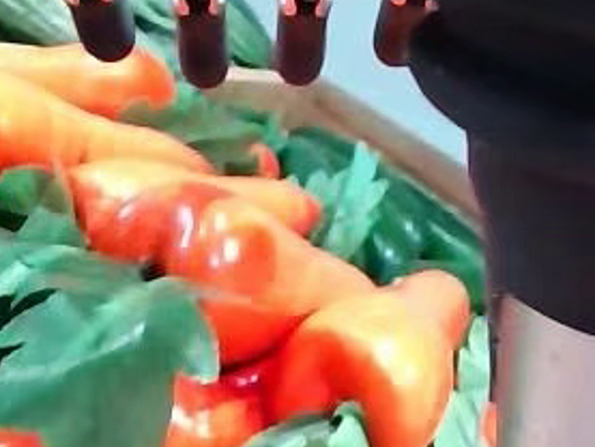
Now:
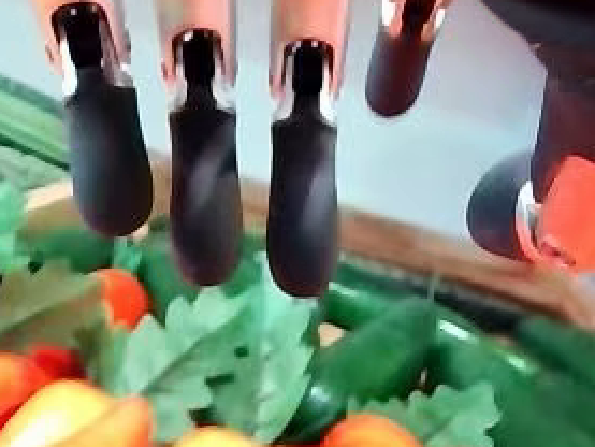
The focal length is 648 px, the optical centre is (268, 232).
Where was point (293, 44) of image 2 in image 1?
moved
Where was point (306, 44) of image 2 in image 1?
moved
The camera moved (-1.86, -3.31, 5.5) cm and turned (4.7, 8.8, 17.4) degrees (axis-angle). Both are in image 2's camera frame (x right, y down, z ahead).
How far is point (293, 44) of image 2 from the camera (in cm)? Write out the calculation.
In image 1: it moved, so can't triangulate
Estimated depth ≈ 13.4 cm
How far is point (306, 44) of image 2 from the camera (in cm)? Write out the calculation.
In image 1: it moved, so can't triangulate
Estimated depth ≈ 13.3 cm
